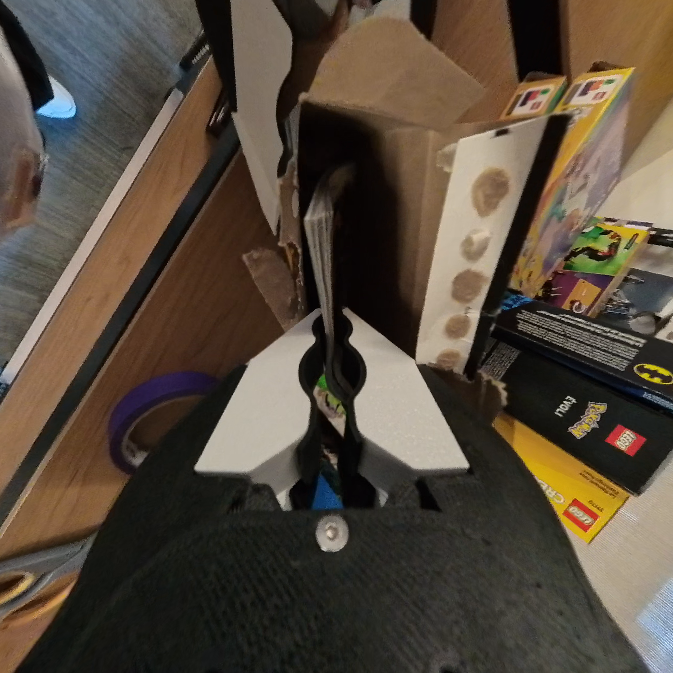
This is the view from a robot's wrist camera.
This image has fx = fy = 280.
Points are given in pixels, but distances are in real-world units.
point x=226, y=3–point x=327, y=326 distance ... 13 cm
point x=554, y=177 distance from viewpoint ... 26 cm
point x=539, y=476 to point x=41, y=175 straight line ... 56 cm
depth to point x=41, y=175 ... 25 cm
point x=597, y=511 observed depth ... 26 cm
point x=539, y=476 compared to point x=183, y=306, nearer ... point x=183, y=306
